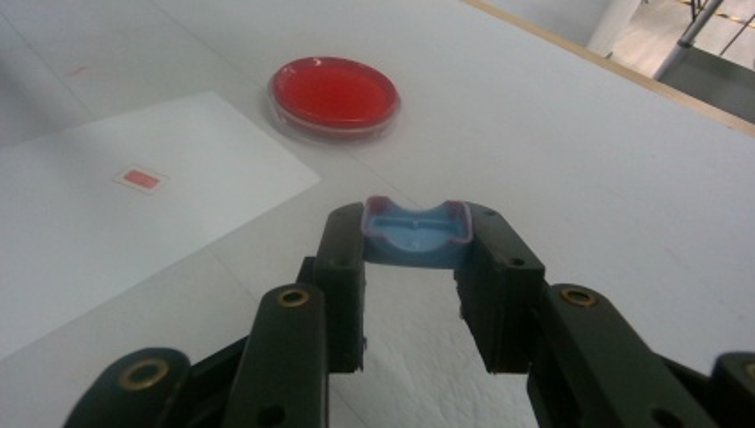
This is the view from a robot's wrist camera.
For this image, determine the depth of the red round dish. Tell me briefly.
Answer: About 8.9 inches from the camera.
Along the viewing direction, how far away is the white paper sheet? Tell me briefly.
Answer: The camera is 6.3 inches from the white paper sheet.
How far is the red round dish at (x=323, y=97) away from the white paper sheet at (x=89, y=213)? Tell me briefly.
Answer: The distance is about 5.1 inches.
